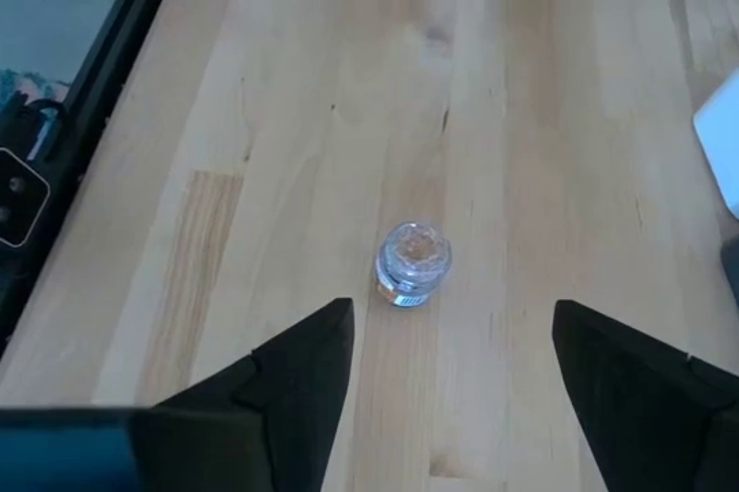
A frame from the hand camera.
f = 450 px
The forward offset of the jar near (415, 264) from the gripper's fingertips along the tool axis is 5 in.
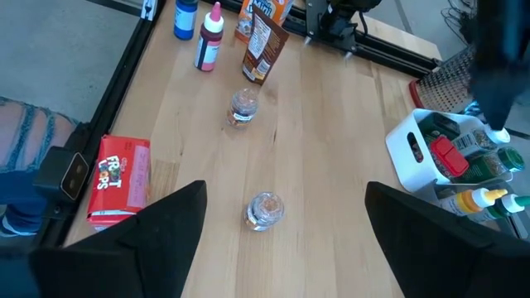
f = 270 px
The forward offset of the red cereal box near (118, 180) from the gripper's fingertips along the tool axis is 4 in.
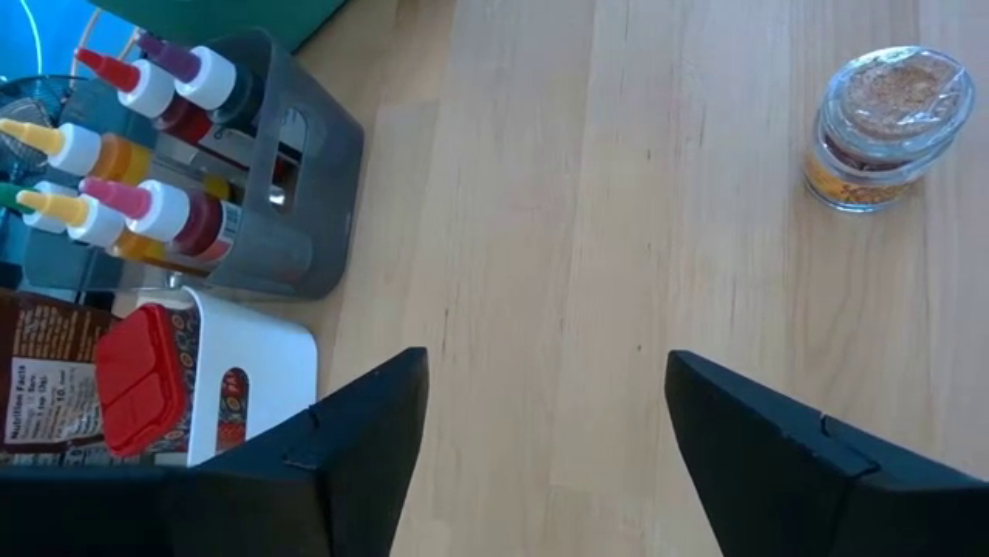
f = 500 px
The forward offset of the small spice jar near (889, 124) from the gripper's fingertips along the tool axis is 3 in.
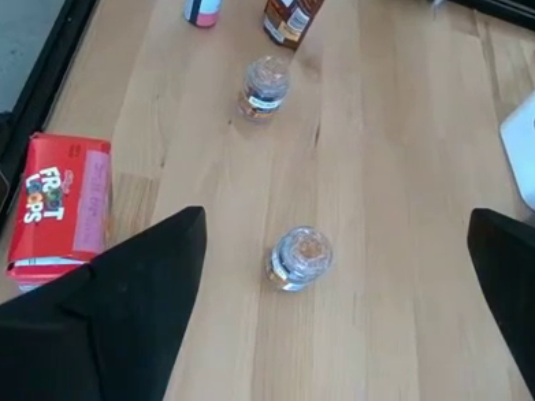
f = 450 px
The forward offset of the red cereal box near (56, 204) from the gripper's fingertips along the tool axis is 4 in.
